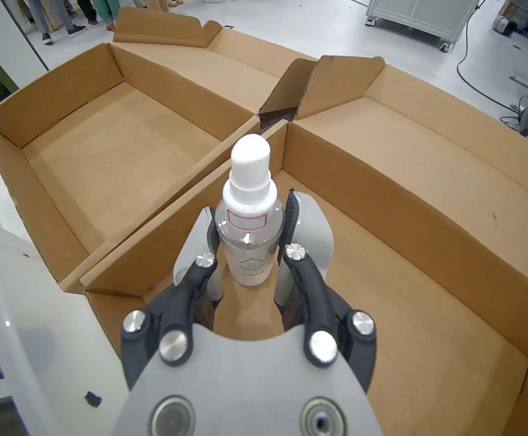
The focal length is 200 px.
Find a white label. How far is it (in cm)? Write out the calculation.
Position in the image: (242, 223)
Edge pixels: (227, 219), (266, 222)
Size in the image = √((266 - 227)² + (222 - 219)²) = 39 px
Real size ≈ 1.9 cm
Depth = focal length × real size / size in the image = 200 × 1.9 / 39 = 9.7 cm
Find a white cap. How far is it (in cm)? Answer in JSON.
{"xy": [250, 190], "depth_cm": 8.2}
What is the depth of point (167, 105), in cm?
29.3
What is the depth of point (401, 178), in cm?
15.4
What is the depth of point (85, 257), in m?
0.19
